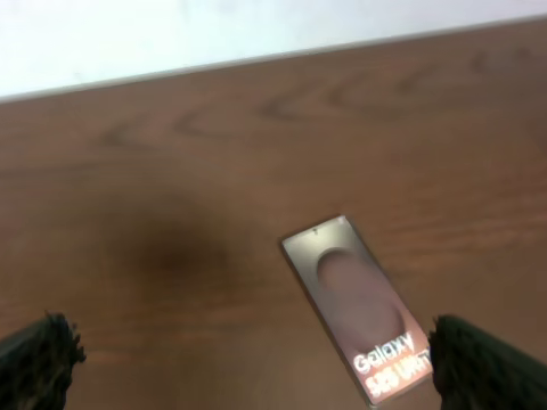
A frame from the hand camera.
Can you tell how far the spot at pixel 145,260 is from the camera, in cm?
34.6

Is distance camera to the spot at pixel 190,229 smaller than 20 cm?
No.

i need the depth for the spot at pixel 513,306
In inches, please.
14.3

